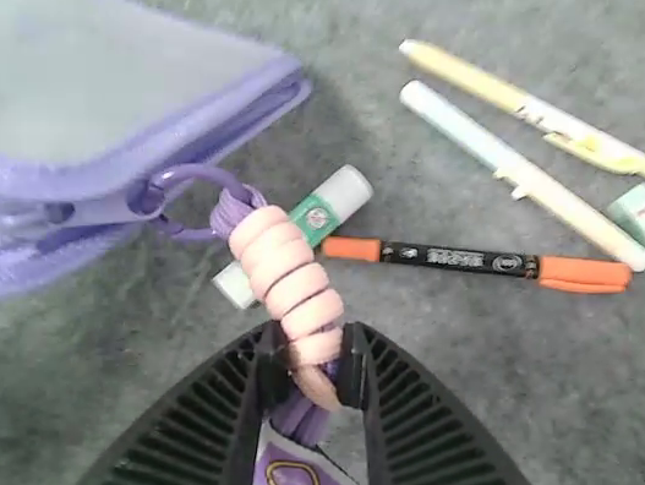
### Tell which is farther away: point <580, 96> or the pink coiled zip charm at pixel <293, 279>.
Point <580, 96>.

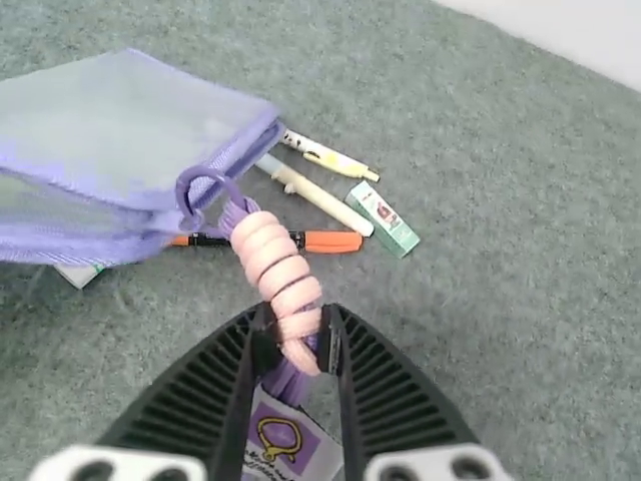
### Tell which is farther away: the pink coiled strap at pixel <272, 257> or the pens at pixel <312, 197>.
The pens.

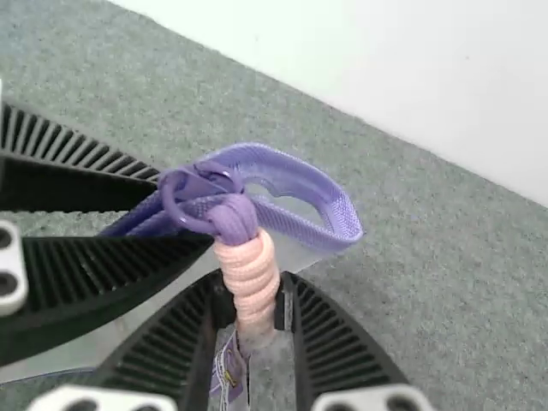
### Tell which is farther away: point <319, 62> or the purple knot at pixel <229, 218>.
Point <319, 62>.

